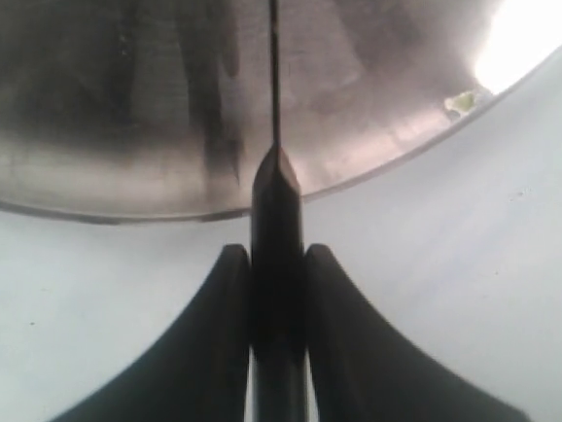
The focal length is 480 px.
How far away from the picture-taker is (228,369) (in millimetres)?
75

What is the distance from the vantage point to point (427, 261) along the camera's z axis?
204mm

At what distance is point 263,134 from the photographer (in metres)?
0.16

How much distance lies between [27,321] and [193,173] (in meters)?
0.08

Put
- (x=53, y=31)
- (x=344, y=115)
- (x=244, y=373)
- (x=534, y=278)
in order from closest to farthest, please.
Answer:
1. (x=244, y=373)
2. (x=53, y=31)
3. (x=344, y=115)
4. (x=534, y=278)

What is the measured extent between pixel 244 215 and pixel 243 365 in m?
0.08

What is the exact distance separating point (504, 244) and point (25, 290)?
0.621ft

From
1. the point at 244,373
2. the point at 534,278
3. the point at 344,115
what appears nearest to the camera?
the point at 244,373

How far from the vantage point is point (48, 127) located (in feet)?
0.46

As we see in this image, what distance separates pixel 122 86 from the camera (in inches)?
5.50

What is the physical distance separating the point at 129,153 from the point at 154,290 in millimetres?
57

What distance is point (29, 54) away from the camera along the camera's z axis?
129mm

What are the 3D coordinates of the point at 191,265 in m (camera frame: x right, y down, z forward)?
(-0.034, 0.020, 0.180)

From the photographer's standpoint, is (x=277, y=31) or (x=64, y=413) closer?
(x=277, y=31)

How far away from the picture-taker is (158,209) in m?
0.16

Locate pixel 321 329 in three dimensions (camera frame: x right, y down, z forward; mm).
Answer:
(7, 22, 91)

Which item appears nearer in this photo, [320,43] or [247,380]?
[247,380]

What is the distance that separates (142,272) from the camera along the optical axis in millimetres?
176

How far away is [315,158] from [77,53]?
0.262ft

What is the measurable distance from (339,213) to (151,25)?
0.307 feet

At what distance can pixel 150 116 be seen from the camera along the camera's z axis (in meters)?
0.15

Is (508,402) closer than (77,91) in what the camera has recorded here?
No

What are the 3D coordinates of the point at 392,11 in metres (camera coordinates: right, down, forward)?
(0.035, -0.063, 0.149)
